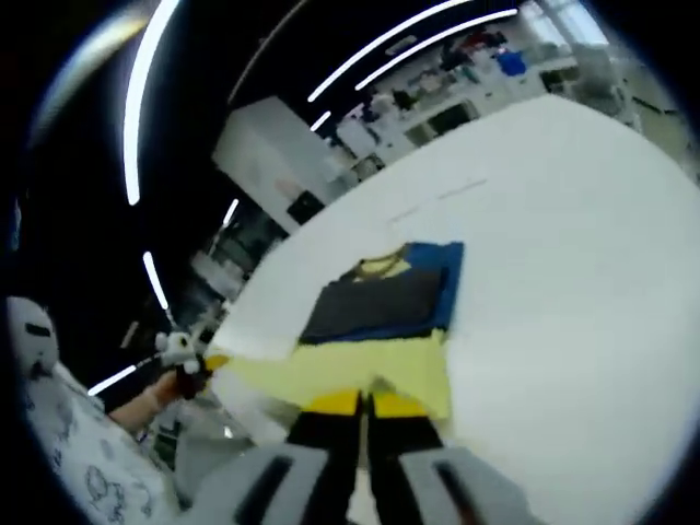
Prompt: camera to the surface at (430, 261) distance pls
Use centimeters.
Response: 34.6 cm

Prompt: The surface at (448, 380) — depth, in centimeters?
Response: 21.0 cm

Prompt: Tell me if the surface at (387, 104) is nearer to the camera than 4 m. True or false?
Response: True

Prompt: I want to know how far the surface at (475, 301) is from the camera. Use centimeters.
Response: 24.7 cm

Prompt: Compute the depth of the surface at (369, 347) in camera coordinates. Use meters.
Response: 0.317 m

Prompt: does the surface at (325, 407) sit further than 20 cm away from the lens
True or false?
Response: False

